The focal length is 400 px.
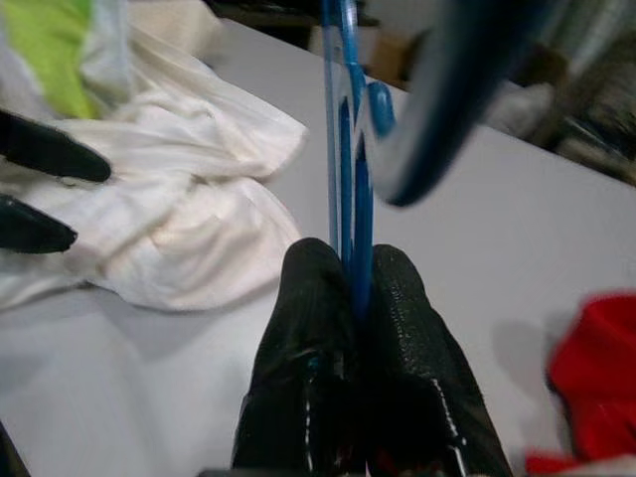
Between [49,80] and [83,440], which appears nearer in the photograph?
[83,440]

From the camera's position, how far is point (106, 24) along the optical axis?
331 mm

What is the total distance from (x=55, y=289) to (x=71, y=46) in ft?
0.743

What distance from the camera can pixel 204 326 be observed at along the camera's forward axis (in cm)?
23.1

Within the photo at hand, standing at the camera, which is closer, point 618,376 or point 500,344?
point 618,376

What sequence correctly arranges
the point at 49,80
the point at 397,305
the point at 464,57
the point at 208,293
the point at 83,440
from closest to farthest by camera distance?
the point at 464,57
the point at 397,305
the point at 83,440
the point at 208,293
the point at 49,80

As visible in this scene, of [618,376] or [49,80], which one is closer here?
[618,376]

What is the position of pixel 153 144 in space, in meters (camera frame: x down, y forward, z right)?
(-0.067, 0.290, -0.116)

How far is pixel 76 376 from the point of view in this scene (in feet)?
0.640

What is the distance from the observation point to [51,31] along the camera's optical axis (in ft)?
1.085

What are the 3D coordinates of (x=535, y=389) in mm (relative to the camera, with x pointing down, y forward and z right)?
(94, 244, 137)

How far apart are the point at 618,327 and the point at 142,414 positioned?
26.4cm

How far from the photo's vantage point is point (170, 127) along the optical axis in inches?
12.10

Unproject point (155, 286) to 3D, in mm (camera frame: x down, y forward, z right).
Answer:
(28, 223, -88)

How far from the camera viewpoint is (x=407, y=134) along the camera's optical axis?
0.053 meters

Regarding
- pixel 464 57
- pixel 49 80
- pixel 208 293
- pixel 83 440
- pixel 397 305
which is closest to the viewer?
pixel 464 57

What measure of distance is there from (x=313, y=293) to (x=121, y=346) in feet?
0.601

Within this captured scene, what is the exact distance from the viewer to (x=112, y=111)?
323mm

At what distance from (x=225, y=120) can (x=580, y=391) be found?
0.337 meters

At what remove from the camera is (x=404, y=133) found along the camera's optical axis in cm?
5.3

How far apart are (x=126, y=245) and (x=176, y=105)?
6.27 inches

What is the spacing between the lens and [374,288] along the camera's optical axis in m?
0.072

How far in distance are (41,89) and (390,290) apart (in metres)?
0.372
